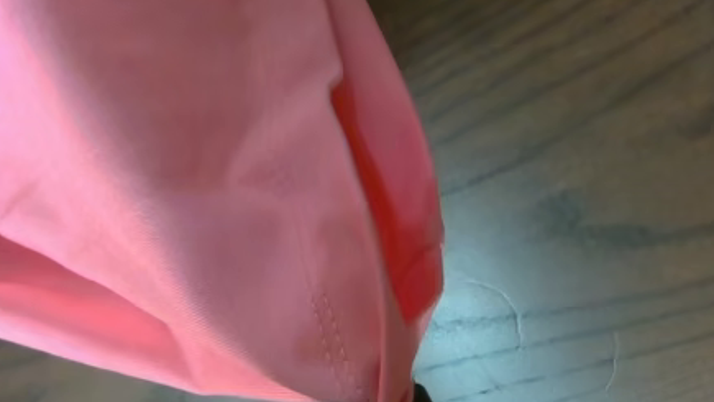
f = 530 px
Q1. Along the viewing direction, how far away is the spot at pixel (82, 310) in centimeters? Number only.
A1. 18.2

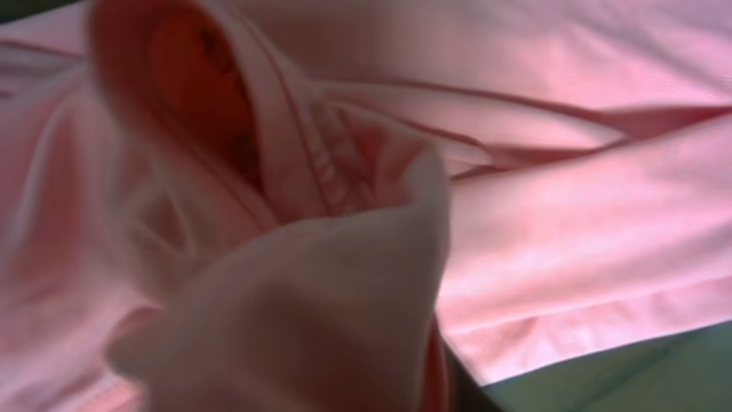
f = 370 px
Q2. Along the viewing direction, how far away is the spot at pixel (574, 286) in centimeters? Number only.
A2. 14.8

